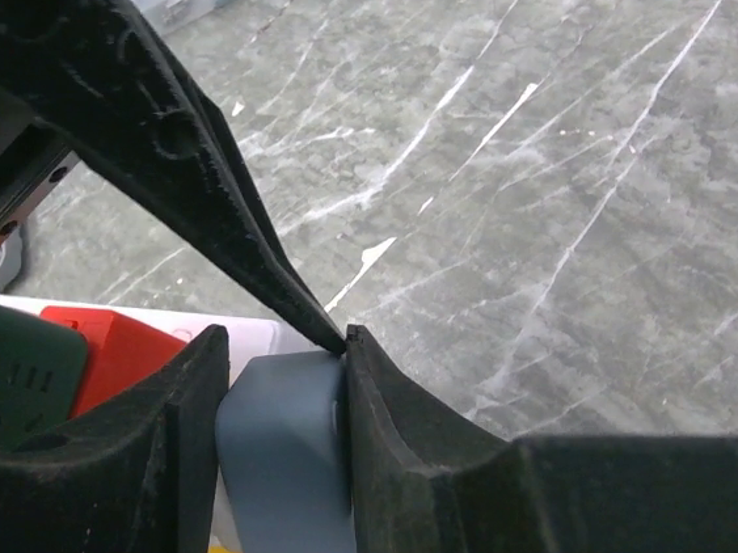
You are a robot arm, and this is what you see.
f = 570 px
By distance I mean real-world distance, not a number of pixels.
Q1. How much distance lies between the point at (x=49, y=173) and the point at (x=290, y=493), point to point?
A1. 10.0 centimeters

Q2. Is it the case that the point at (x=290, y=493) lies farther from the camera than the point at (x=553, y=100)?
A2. no

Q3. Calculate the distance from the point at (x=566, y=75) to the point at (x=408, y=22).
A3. 11.6 centimeters

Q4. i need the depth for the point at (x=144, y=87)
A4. 8.6 centimeters

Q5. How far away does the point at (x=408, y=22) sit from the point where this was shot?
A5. 36.8 centimeters

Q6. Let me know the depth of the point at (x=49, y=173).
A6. 13.9 centimeters

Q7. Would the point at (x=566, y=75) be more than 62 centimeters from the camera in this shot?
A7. no

